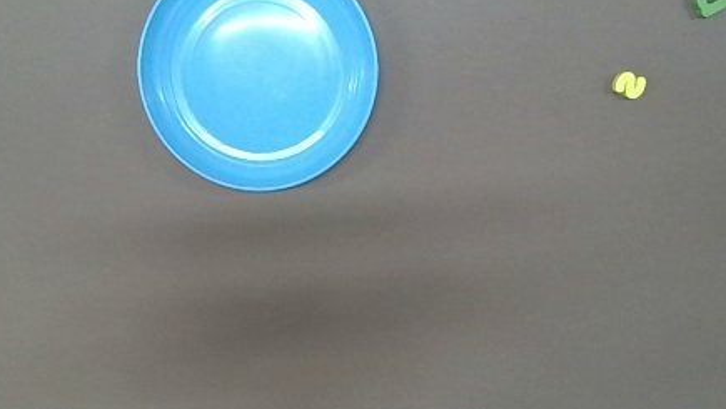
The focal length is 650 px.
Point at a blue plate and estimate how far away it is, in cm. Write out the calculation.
Pixel: (257, 55)
Edges: (151, 122), (364, 15)
Apparent span = sqrt((364 - 151)^2 + (122 - 15)^2) = 238 px
Actual span: about 19.6 cm
Depth = focal length * actual span / apparent span = 650 * 19.6 / 238 = 53.5 cm
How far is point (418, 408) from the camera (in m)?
0.610
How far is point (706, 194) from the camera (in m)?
0.567
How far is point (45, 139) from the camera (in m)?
0.567
